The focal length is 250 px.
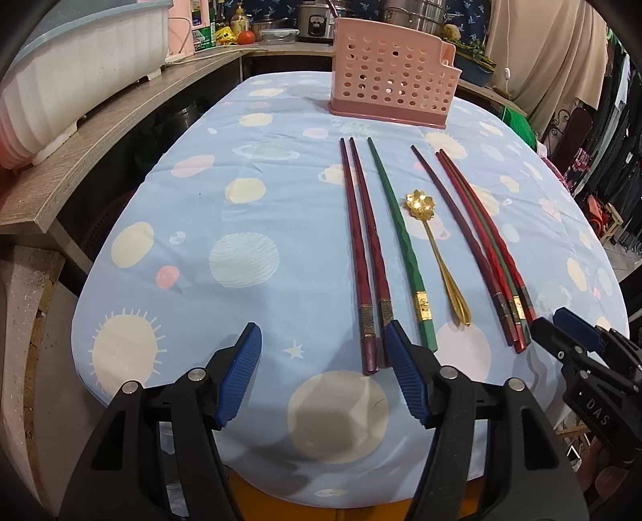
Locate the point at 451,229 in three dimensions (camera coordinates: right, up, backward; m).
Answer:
(0.109, 0.025, -0.185)

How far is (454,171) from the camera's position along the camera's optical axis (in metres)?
0.237

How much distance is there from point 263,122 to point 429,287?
0.898ft

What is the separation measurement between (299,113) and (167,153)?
0.183m

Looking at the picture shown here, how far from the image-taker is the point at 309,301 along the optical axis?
14.4cm

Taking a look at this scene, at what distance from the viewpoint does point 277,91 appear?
36.2 centimetres

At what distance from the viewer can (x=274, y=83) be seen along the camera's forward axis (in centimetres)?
40.5

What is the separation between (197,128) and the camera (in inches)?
10.72

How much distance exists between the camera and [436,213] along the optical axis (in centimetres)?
19.6

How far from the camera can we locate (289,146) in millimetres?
240

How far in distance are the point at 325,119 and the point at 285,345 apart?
28.4cm

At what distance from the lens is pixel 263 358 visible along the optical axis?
0.122 metres

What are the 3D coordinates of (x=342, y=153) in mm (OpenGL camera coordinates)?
(21, 109, -237)

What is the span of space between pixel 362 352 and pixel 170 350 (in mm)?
111

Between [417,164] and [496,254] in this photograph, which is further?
[417,164]

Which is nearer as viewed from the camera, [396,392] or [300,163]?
[396,392]

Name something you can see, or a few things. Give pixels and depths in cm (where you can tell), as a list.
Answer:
- gold spoon (435,245): 17.4 cm
- wooden ledge (91,132)
- single green chopstick (406,245): 16.8 cm
- rounded counter (127,97)
- white tub (75,79)
- pink perforated utensil basket (390,73): 24.8 cm

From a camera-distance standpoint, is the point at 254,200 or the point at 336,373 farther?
the point at 254,200
